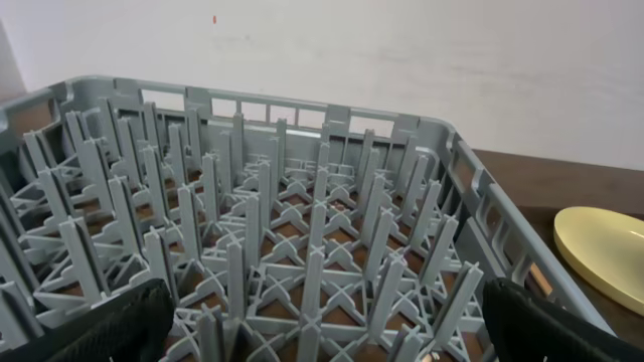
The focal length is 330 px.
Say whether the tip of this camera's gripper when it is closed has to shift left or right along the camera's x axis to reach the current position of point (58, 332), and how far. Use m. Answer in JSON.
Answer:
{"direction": "left", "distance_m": 0.051}

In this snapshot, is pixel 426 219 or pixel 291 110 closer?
pixel 426 219

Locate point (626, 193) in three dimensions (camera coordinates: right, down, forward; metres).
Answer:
(0.511, 0.021, 0.547)

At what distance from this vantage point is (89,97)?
16.67 inches

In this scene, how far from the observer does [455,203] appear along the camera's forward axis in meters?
0.370

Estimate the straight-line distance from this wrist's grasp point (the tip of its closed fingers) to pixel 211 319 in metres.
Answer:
0.104

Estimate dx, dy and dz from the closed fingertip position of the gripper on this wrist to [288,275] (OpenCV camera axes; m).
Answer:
(-0.032, 0.051, 0.201)

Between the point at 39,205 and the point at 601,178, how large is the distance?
2.731ft

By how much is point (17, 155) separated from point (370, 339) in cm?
39.6

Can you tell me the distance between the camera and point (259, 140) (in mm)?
455

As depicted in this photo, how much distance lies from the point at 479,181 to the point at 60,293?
382 millimetres

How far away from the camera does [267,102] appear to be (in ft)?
1.417

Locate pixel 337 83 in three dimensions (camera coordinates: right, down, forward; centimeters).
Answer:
(2.3, -17.1, 57.1)

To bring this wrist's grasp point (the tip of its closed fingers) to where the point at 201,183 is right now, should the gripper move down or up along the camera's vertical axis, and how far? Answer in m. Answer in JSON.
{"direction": "up", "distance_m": 0.031}

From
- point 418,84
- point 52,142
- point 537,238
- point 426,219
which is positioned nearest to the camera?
point 537,238

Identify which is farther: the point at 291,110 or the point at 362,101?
the point at 362,101

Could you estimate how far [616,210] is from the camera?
1.612 ft

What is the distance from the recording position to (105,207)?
0.331 meters

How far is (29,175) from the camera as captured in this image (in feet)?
1.155

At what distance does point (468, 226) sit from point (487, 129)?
0.354 metres

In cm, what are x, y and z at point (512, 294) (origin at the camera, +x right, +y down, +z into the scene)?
(4.6, 2.8, 8.0)

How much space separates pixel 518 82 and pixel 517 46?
0.203 ft

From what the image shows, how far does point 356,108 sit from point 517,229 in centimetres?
25.2

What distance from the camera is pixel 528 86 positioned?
0.569 m

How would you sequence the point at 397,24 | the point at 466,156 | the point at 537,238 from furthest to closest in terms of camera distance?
the point at 397,24 → the point at 466,156 → the point at 537,238

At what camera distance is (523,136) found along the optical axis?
61.5cm
